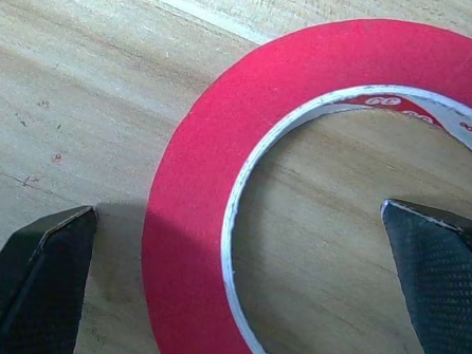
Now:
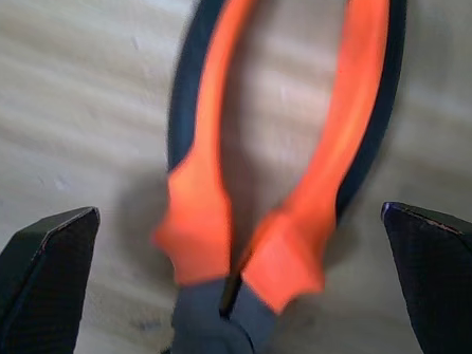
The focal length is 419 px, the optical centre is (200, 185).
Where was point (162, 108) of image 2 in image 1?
out of view
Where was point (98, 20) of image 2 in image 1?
out of view
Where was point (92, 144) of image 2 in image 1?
out of view
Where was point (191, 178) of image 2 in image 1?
out of view
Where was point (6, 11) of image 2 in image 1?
out of view
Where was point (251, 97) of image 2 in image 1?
out of view
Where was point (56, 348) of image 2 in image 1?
on the gripper
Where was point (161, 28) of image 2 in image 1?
out of view
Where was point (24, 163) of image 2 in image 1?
out of view
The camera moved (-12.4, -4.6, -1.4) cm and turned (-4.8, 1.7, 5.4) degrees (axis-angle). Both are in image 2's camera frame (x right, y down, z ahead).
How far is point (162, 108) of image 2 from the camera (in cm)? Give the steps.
Match in image 1: out of view, so can't triangulate
Depth by eye ≈ 12.1 cm
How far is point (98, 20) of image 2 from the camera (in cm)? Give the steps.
Match in image 1: out of view, so can't triangulate
Depth by eye ≈ 12.2 cm
